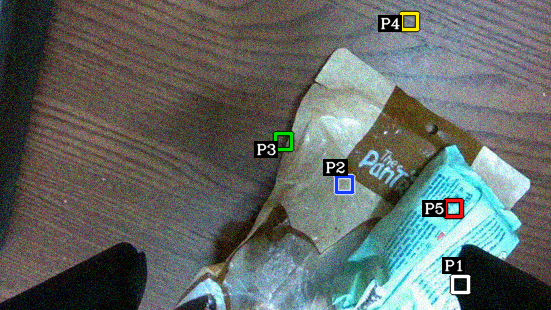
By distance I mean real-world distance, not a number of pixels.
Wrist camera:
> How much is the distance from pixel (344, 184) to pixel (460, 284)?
3.9 in
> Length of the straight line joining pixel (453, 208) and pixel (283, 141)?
4.3 in
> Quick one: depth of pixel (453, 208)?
6.6 in
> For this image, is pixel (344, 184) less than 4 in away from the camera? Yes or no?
no
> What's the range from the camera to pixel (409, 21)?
7.1 in
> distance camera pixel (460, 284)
3.5 in
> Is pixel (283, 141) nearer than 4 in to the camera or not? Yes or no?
no
